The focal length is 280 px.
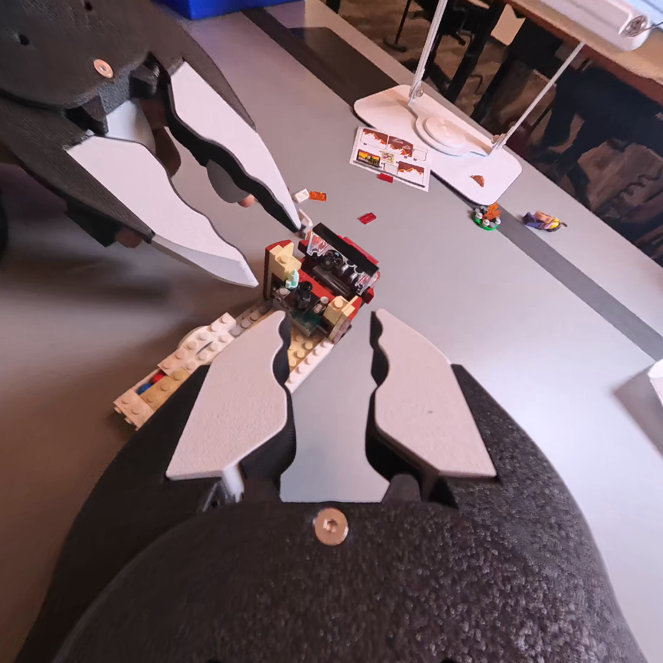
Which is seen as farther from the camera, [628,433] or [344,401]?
[628,433]

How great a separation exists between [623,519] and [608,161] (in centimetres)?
227.6

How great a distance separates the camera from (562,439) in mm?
222

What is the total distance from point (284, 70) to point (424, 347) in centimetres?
45.5

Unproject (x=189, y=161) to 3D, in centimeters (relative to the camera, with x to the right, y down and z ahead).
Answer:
(-13.0, -15.7, 25.6)

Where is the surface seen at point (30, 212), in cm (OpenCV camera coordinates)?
(-21.2, -8.4, 19.6)

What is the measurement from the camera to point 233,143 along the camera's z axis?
148 millimetres

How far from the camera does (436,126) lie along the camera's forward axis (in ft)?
1.238

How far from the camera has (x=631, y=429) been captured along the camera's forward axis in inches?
9.62

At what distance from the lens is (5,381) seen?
0.150m

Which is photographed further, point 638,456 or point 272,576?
point 638,456

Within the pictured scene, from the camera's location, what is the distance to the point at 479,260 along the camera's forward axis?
0.967 ft

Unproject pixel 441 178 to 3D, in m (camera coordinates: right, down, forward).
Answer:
(0.135, -0.188, 0.341)

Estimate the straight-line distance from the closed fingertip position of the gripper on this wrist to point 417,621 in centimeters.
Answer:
11.7

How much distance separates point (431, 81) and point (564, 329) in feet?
9.546

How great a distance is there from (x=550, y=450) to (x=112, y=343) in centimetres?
32.0

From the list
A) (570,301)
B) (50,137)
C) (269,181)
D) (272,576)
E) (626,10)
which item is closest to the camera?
(272,576)

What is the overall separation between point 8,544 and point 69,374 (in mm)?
79

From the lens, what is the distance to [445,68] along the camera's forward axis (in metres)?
2.560

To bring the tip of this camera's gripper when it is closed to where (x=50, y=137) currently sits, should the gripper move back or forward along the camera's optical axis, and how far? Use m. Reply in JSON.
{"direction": "back", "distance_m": 0.036}

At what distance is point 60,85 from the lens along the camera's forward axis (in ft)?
0.352

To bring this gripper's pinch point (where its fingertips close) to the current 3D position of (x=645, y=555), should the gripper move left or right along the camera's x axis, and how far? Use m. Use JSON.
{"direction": "right", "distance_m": 0.222}

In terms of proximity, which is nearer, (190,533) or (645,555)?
(190,533)

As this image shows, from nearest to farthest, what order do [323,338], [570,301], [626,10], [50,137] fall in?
[50,137] < [323,338] < [626,10] < [570,301]

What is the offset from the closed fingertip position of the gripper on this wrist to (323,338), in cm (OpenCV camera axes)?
(-0.5, 1.3, 4.1)

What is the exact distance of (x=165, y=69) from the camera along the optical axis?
13.1 centimetres

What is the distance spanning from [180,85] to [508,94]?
220.5 cm
